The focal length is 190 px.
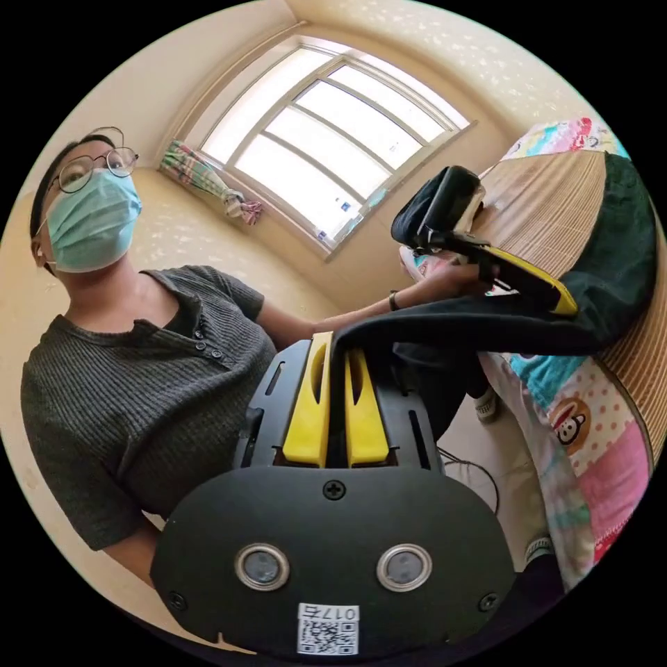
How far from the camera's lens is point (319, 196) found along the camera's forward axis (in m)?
1.766

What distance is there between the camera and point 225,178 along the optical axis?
150.9cm

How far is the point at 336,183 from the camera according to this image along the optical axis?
1674 mm

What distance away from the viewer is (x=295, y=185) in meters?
1.724

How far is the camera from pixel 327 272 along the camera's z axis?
207.7 centimetres

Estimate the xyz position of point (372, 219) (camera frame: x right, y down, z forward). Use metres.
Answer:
(0.386, -1.195, 1.696)

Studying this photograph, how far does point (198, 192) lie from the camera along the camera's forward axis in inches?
59.90

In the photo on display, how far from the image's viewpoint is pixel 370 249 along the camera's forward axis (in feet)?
6.130

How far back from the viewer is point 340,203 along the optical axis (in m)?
1.775

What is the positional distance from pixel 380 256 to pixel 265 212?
1302 mm

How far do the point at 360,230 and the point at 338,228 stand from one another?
275mm

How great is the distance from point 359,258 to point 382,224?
0.432 meters

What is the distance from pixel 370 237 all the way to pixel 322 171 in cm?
91.2

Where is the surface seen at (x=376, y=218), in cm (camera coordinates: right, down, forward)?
(41.9, -119.9, 168.6)

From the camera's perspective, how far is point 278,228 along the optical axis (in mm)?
1829

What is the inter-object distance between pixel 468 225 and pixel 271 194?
2.033m

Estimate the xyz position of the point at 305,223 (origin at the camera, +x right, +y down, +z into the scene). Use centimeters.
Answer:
(-30.3, -125.5, 187.2)

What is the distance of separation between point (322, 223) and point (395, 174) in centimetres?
94.2
